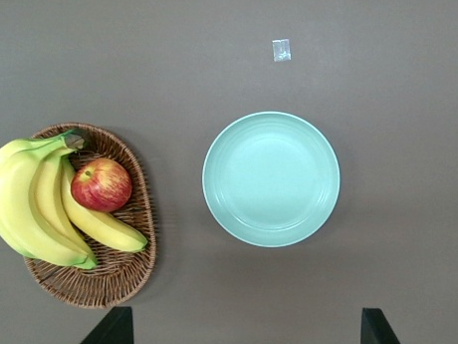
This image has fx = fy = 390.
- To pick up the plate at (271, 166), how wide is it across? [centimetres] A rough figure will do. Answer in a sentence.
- The estimated width of the plate at (271, 166) is 20 cm.
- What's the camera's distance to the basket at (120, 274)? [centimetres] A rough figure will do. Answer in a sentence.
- Seen from the camera, the basket at (120, 274) lies at a depth of 59 cm.
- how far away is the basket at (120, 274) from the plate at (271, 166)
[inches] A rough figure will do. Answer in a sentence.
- The real-world distance between the plate at (271, 166) and the basket at (120, 274) is approximately 11 in.
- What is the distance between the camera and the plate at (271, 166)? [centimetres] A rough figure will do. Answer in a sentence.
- From the viewpoint of this photo, the plate at (271, 166) is 57 cm away.
